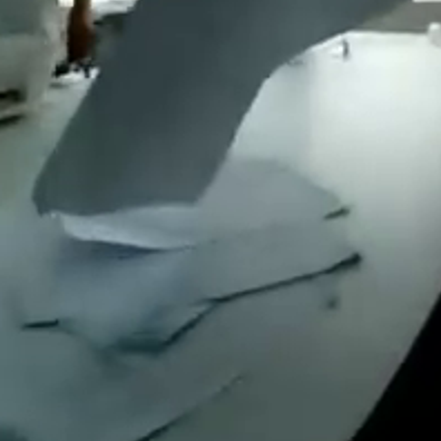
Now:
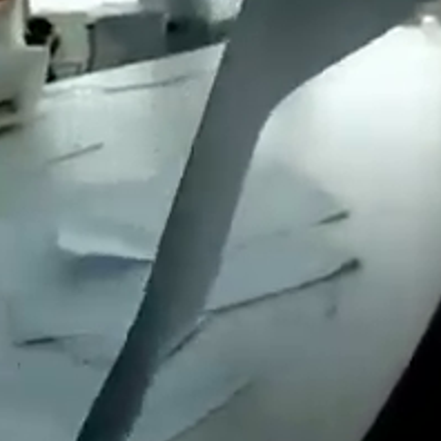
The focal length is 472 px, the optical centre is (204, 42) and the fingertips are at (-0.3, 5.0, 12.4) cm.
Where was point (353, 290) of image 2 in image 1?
[353, 283]
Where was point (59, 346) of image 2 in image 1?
[63, 329]
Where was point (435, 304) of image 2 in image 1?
[434, 299]
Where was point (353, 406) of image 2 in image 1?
[351, 395]
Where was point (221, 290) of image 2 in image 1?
[224, 279]
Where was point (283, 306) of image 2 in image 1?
[286, 296]
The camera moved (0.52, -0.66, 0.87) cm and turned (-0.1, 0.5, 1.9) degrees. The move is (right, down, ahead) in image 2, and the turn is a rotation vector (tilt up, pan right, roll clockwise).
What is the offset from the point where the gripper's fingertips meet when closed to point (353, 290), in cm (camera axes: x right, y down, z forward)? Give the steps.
Same point in image 1: (353, 283)
Lens distortion: too large to triangulate
Depth ≈ 31.2 cm
Right of the camera ≈ 11.4 cm
Down from the camera ≈ 19.0 cm
Offset = (right, down, depth) - fingertips = (11.4, 19.0, 31.2) - (-0.3, 5.0, 12.4) = (11.7, 14.0, 18.8) cm
Between the fingers? no
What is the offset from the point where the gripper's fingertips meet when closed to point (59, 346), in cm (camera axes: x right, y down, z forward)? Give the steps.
Same point in image 1: (63, 329)
Lens distortion: too large to triangulate
Depth ≈ 26.8 cm
Right of the camera ≈ -10.2 cm
Down from the camera ≈ 21.3 cm
Offset = (right, down, depth) - fingertips = (-10.2, 21.3, 26.8) - (-0.3, 5.0, 12.4) = (-9.9, 16.3, 14.4) cm
Between the fingers? no
